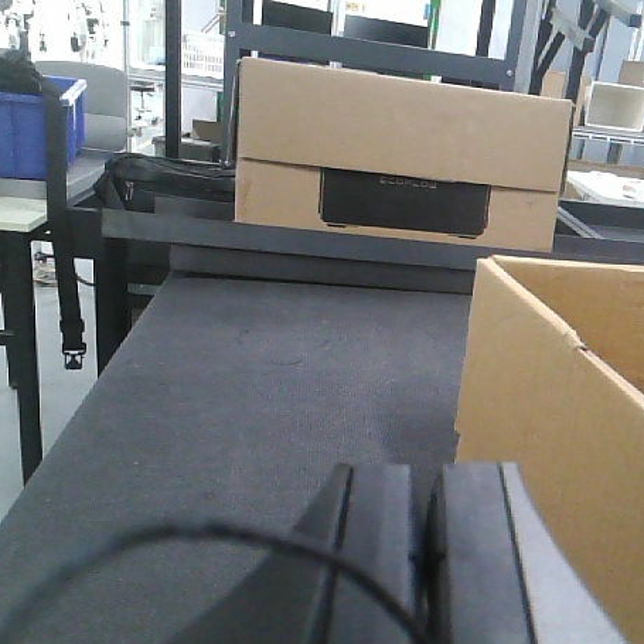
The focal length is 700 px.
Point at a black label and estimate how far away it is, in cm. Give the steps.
Pixel: (357, 198)
Edge pixels: (321, 196), (487, 211)
Apparent size = √((487 − 321)² + (211 − 196)²) = 167 px
True size ≈ 27.7 cm
Distance from the camera = focal length × true size / apparent size = 700 × 27.7 / 167 = 116.1 cm
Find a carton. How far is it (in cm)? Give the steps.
Pixel: (360, 152)
Edge pixels: (238, 139), (562, 177)
Apparent size = √((562 − 238)² + (177 − 139)²) = 326 px
True size ≈ 53.0 cm
Distance from the camera = focal length × true size / apparent size = 700 × 53.0 / 326 = 113.8 cm
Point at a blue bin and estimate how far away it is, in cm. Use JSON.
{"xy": [10, 126], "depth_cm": 147.3}
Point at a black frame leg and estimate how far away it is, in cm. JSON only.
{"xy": [23, 343], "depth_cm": 152.4}
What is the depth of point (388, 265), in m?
1.12
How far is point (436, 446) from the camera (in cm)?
66.8
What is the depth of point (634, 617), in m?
0.32
